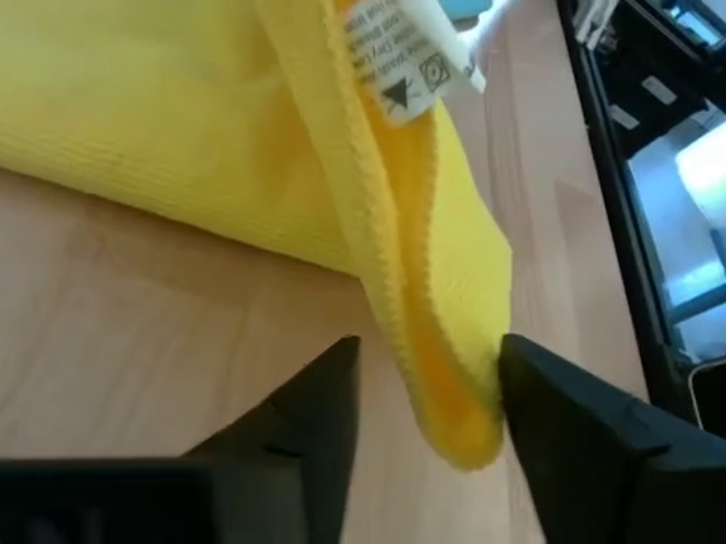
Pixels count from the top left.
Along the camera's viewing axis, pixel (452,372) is 0.093 meters out.
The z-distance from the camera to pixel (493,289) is 0.111 meters.
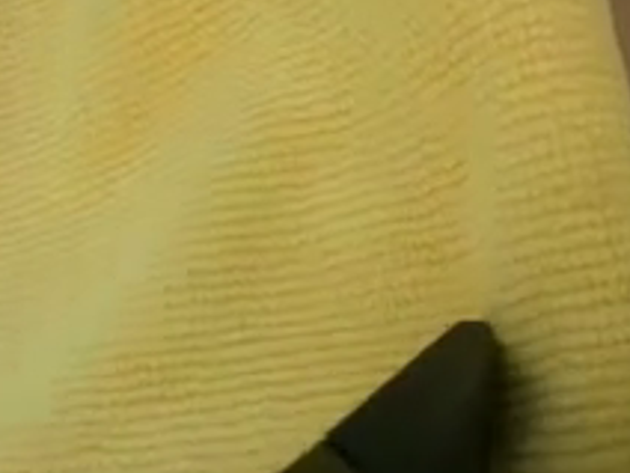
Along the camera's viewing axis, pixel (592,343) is 0.096 meters out.
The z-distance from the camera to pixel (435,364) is 0.090 meters.
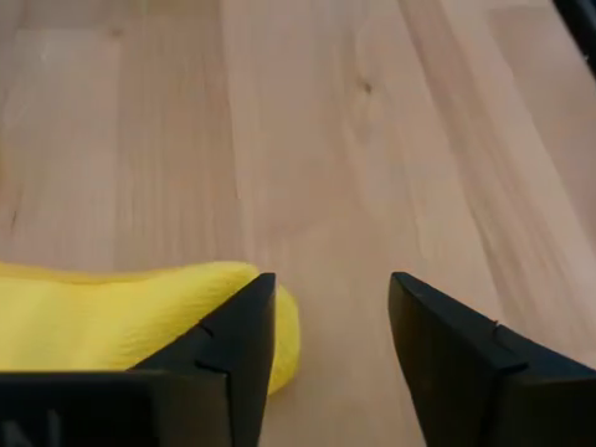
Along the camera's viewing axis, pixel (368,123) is 0.175 meters out.
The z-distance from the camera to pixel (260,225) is 0.149 meters.
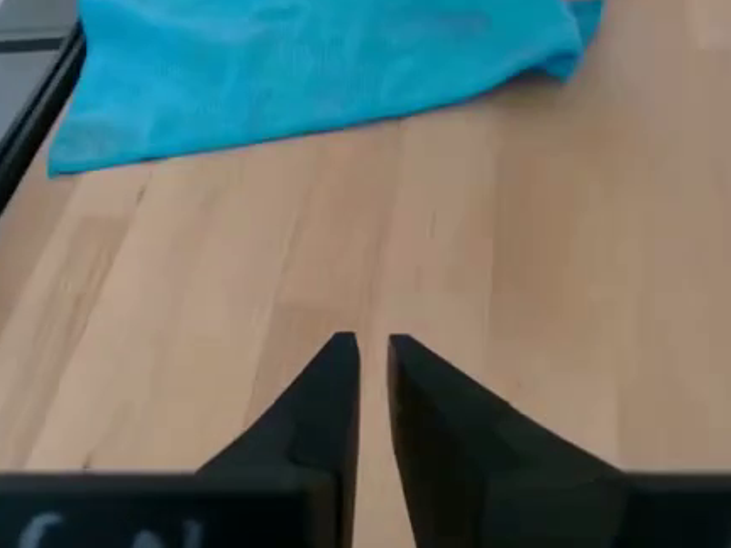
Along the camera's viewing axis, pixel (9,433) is 0.239 meters out.
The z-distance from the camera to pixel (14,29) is 1.957 meters.
